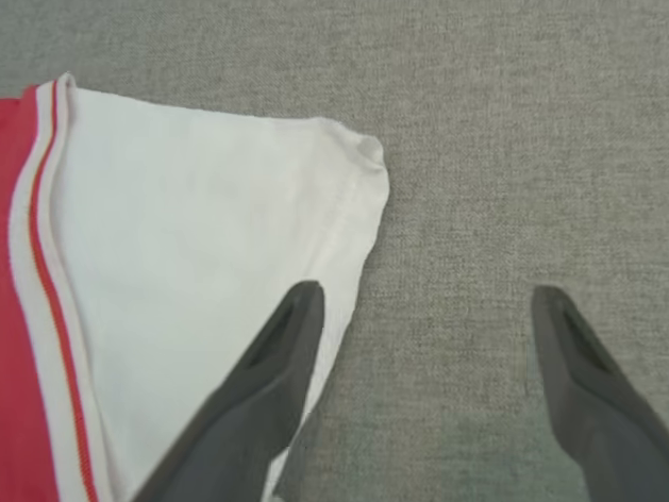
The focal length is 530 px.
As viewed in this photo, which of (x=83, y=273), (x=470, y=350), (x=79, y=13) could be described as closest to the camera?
(x=470, y=350)

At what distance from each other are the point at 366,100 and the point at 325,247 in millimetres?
53

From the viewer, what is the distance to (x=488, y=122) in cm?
15.9

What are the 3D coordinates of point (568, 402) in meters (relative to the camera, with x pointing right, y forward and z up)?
(0.038, 0.080, -0.025)

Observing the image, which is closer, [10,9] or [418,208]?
[418,208]

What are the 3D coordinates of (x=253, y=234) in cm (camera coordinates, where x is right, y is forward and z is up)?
(-2.4, 16.8, 0.5)

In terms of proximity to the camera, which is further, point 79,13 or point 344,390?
point 79,13

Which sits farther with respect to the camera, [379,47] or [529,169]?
[379,47]

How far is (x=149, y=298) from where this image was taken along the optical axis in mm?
172

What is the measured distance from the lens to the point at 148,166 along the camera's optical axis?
0.185 metres

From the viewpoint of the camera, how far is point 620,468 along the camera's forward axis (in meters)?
0.067

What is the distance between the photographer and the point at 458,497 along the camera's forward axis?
13.4 centimetres

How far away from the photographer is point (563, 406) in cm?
8.2

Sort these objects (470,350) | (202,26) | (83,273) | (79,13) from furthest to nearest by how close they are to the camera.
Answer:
(79,13)
(202,26)
(83,273)
(470,350)

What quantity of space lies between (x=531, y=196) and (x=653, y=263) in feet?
0.126

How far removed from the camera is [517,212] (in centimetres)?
14.8

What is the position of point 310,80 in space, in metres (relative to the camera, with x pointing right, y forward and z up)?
(-0.008, 0.183, 0.059)

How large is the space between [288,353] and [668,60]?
147 mm

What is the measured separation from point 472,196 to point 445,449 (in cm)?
7.3

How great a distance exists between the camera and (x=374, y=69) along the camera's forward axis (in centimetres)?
17.7

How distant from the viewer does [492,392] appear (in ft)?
0.451

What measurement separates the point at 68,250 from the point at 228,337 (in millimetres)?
64

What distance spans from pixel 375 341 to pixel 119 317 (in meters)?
0.081
